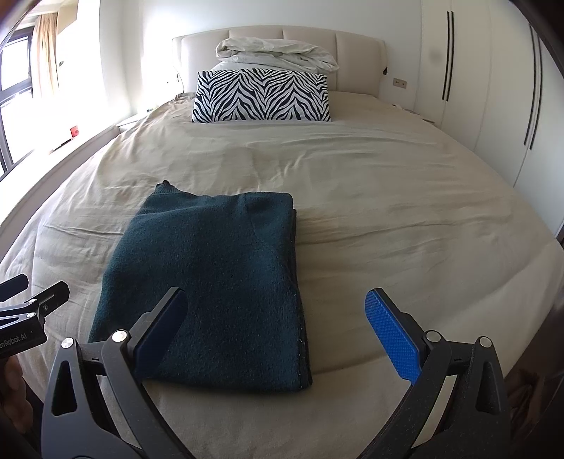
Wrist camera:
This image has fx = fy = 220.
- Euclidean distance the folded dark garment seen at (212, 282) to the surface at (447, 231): 37.5 cm
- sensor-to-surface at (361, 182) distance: 41.3 cm
